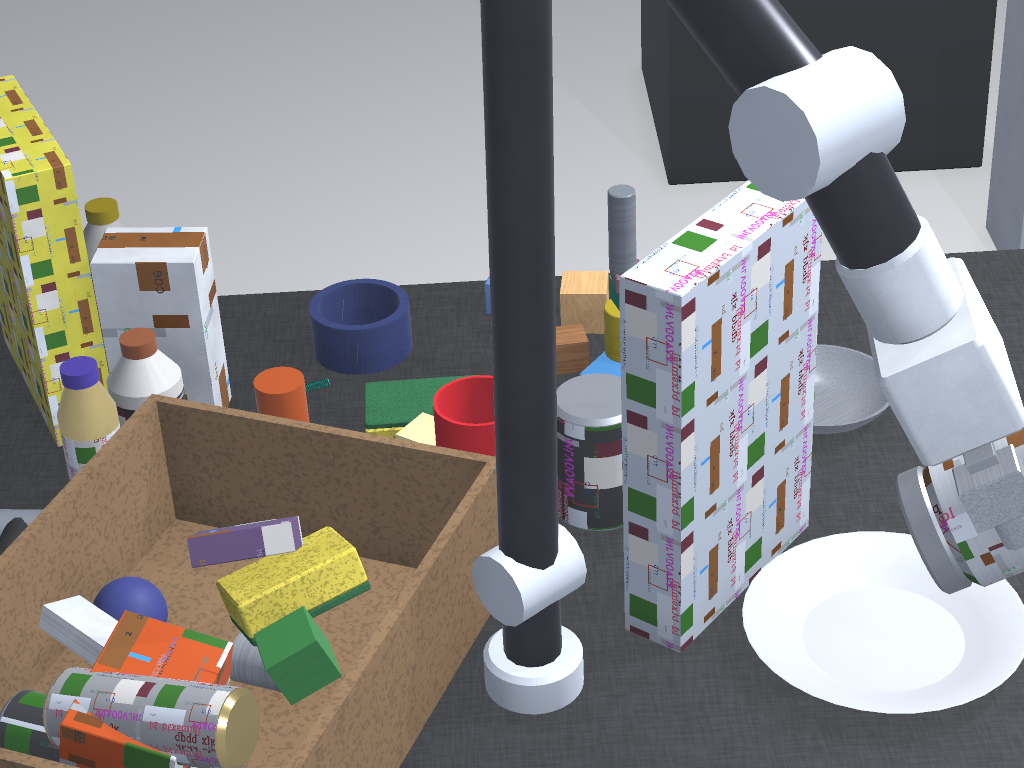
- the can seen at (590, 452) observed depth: 1.59 meters
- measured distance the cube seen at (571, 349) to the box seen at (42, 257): 0.47 meters
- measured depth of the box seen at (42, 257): 1.68 meters
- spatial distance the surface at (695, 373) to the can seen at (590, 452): 0.22 meters
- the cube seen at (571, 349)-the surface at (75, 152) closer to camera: The cube seen at (571, 349)
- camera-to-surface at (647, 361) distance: 1.39 meters
